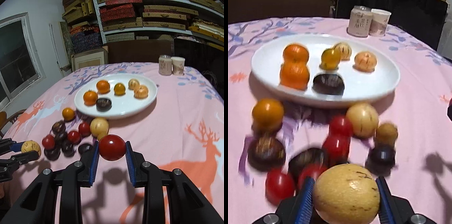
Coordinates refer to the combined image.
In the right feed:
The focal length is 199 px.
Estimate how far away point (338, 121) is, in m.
0.229
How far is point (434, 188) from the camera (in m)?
0.209
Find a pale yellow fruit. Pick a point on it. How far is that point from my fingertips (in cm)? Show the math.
Where the fingertips would meet: pixel (343, 185), depth: about 13.1 cm
Pale yellow fruit: pixel (346, 199), depth: about 9.4 cm
Forward = object depth - fingertip depth = 9.4 - 13.1 = -3.7 cm
Right of the fingertips: about 0.1 cm
Down from the fingertips: about -0.2 cm
Straight-line distance = sqrt(forward^2 + right^2 + down^2) = sqrt((-3.7)^2 + 0.1^2 + (-0.2)^2) = 3.7 cm
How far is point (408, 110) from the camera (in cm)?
31.1
